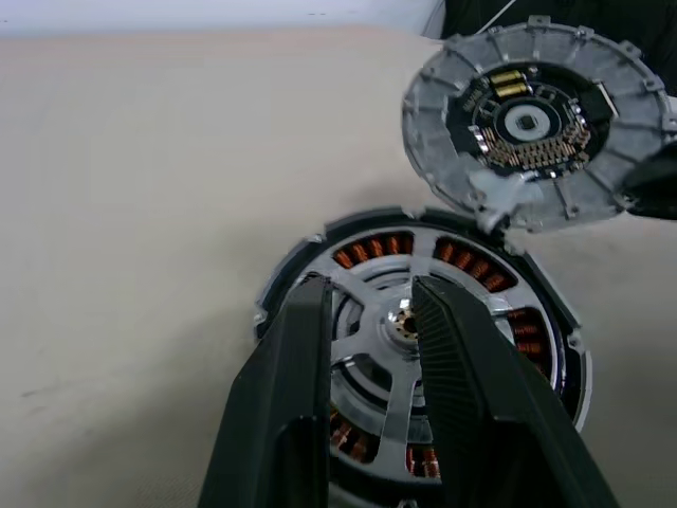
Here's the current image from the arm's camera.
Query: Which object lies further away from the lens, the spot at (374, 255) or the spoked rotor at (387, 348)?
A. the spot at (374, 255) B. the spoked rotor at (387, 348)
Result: A. the spot at (374, 255)
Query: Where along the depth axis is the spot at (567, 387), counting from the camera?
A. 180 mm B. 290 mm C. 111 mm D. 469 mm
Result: C. 111 mm
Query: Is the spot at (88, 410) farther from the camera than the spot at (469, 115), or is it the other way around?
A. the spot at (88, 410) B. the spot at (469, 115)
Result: B. the spot at (469, 115)
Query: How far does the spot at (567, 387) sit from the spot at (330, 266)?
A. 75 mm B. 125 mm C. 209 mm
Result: A. 75 mm
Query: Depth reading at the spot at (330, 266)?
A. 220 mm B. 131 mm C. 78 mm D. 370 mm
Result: B. 131 mm
